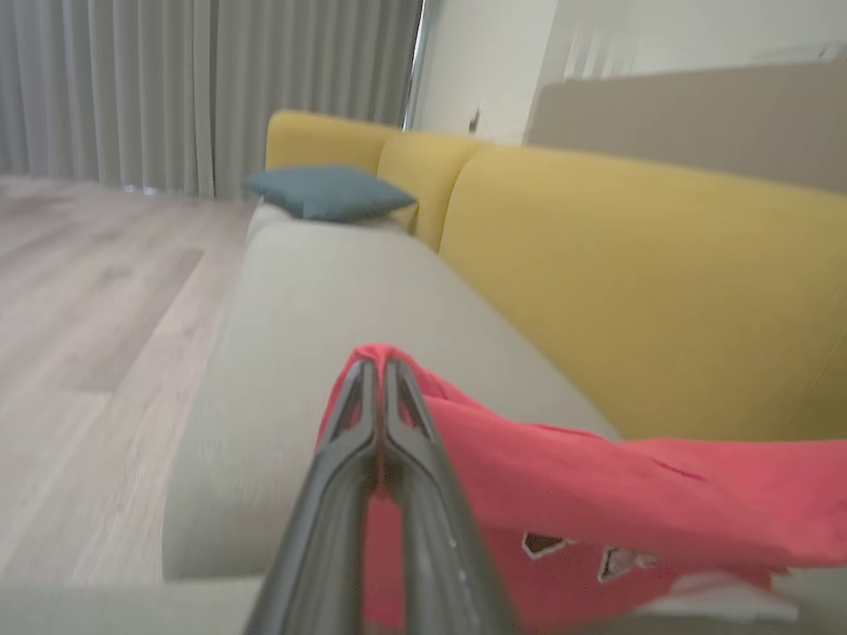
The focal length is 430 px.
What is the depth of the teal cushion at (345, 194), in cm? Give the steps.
Actual size ≈ 62.2 cm
Edges: (246, 186), (415, 201)
Size in the image = √((415 − 246)² + (201 − 186)²) = 170 px
Depth = focal length × actual size ÷ size in the image = 430 × 62.2 ÷ 170 = 157.3 cm
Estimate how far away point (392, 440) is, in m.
0.081
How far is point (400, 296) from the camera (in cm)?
83.5
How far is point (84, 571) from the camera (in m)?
0.623
